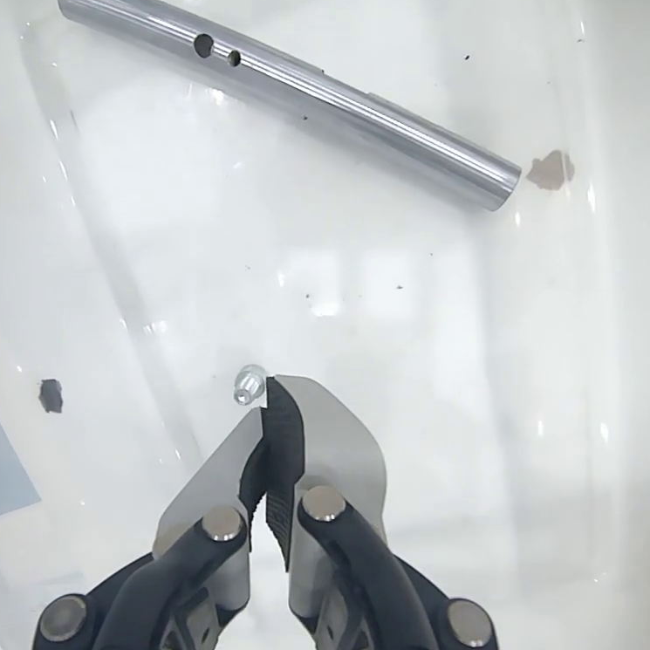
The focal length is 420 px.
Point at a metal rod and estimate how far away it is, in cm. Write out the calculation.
Position in the image: (287, 92)
Edge pixels: (277, 108), (299, 60)
Size in the image = √((299 − 277)² + (108 − 60)²) = 53 px
True size ≈ 1.5 cm
Distance from the camera = focal length × true size / size in the image = 420 × 1.5 / 53 = 11.9 cm
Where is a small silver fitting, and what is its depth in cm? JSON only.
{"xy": [249, 382], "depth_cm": 17.2}
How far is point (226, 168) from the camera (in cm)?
14.7
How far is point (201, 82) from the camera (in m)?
0.14
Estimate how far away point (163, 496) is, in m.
0.20
